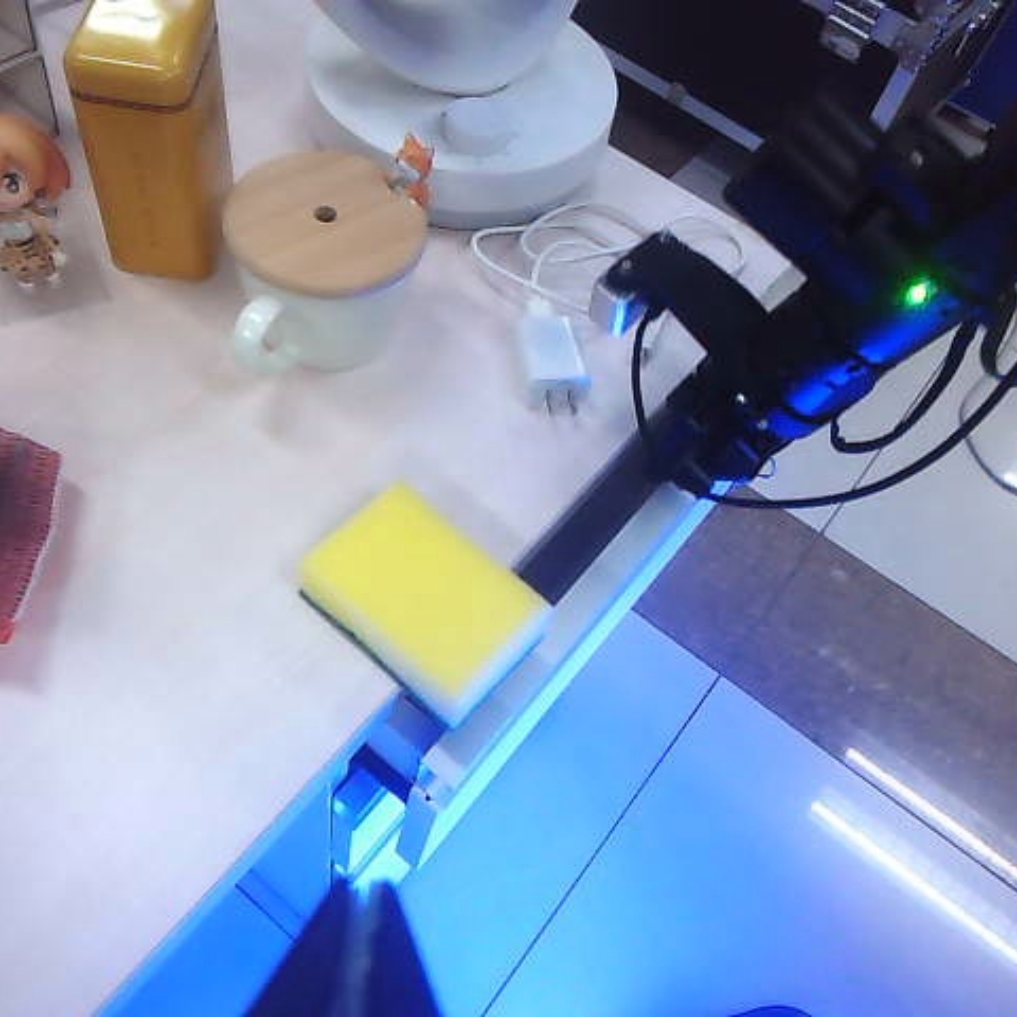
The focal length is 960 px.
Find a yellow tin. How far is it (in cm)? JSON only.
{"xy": [149, 132], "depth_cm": 48.8}
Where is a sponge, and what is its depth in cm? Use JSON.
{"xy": [424, 598], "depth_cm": 44.3}
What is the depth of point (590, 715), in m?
1.273
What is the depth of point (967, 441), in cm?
160.5
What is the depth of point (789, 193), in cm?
40.1
